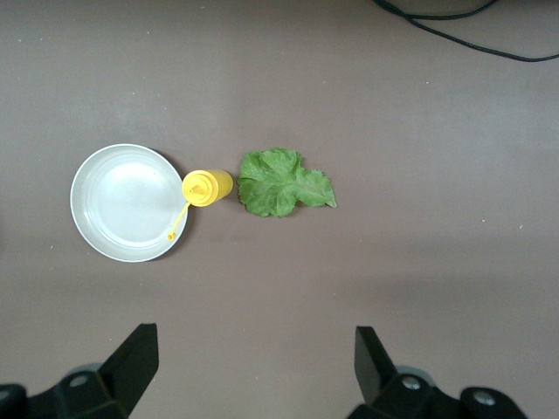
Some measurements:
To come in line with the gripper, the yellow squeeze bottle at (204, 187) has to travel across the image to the right.
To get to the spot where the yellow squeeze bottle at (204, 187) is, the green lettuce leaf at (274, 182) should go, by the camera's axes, 8.5 cm left, 1.6 cm down and 12.7 cm back.
